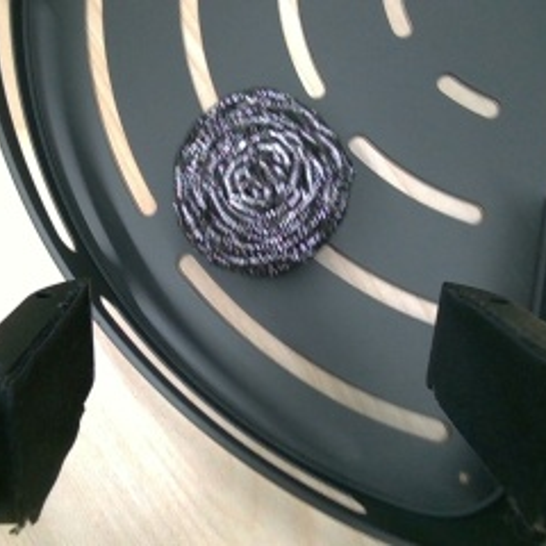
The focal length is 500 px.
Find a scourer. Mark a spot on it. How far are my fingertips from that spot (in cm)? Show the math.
Where the fingertips would meet: at (252, 301), depth ≈ 11.2 cm
Scourer: at (260, 185), depth ≈ 15.5 cm
Forward = object depth - fingertip depth = 15.5 - 11.2 = 4.3 cm
Right of the fingertips ≈ 0.6 cm
Down from the fingertips ≈ -3.4 cm
Straight-line distance = √(forward² + right² + down²) = √(4.3² + 0.6² + (-3.4)²) = 5.5 cm
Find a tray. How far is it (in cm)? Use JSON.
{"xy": [462, 160], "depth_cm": 18.7}
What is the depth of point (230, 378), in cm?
18.9
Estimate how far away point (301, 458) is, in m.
0.184
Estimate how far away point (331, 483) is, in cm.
18.2
